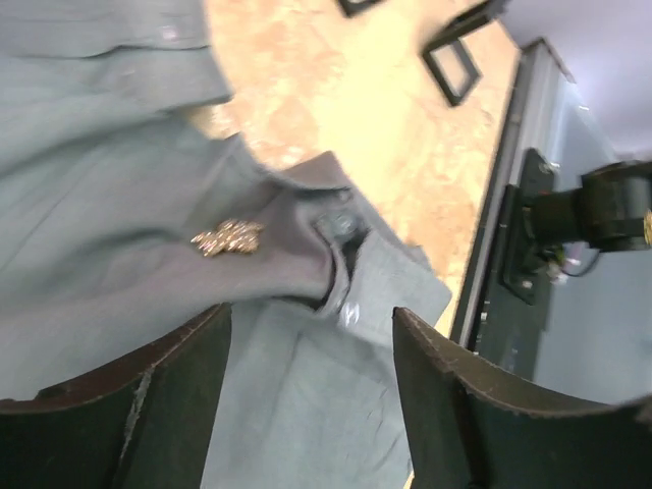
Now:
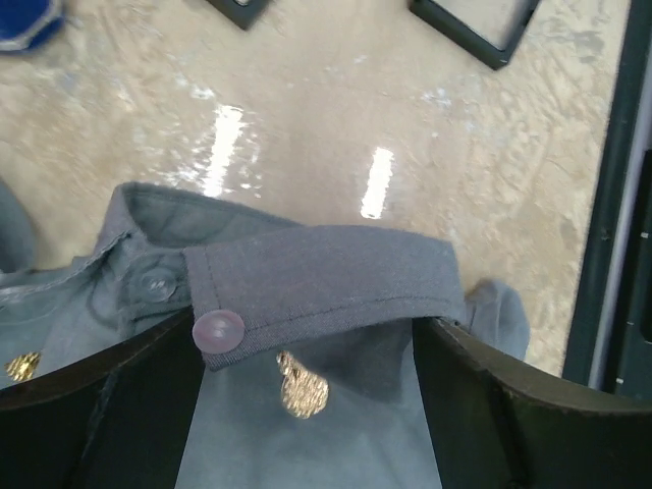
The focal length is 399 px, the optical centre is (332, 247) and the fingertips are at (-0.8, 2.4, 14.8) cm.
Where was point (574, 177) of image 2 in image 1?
[476, 180]
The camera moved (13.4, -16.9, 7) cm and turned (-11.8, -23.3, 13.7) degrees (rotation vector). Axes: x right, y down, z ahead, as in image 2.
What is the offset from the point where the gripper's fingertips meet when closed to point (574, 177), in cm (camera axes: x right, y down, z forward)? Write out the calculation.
Match in image 1: (476, 180)
Lens distortion: small
Corrected for the turn = (476, 180) rotated by (11.8, 23.3, -13.7) degrees = (685, -13)
Disparity in y = -13 - 177 = -190 px
Pixels from centre = -13 - 247 = -260 px
Depth = (focal length * move down - pixels from centre * move ahead) / disparity = (399 * (-16.9) - (-260) * 7) / (-190) = (-6743.1 - (-1820)) / (-190) = -4923.1 / (-190) = 25.9 cm
Right of the camera: about 15.9 cm
Down from the camera: about -4.6 cm
Offset = (right, down, depth) - fingertips = (15.9, -4.6, 25.9) - (-0.8, 2.4, 14.8) = (16.7, -7.0, 11.1) cm
Between the fingers? no
